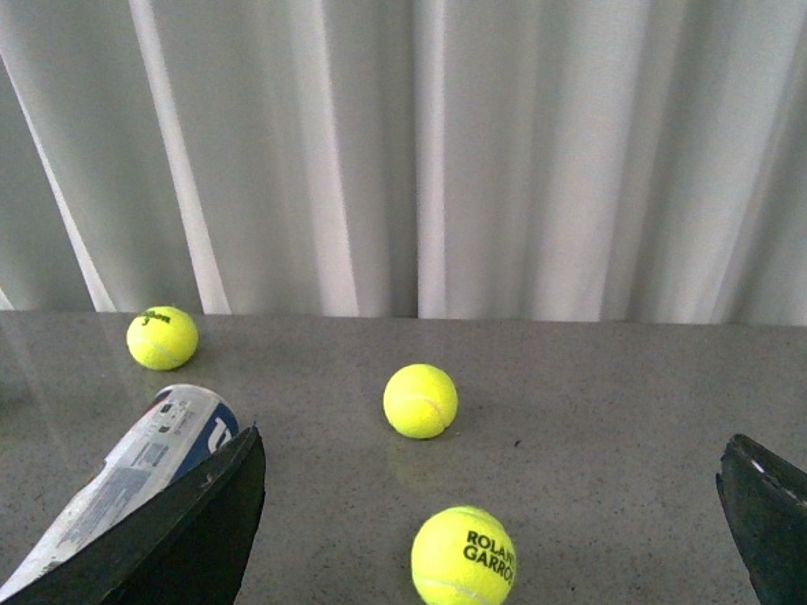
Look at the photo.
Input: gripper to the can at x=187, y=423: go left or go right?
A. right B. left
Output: B
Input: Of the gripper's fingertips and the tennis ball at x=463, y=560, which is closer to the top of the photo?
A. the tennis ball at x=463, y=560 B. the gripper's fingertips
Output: B
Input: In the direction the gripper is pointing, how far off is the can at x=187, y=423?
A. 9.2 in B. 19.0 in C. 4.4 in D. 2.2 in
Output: A
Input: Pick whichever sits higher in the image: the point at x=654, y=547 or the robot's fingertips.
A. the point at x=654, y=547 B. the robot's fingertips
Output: B
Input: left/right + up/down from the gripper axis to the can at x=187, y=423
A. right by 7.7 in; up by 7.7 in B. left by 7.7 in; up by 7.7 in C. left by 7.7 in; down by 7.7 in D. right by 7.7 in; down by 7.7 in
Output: C
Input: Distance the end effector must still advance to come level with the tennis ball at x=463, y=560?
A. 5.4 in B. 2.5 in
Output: A
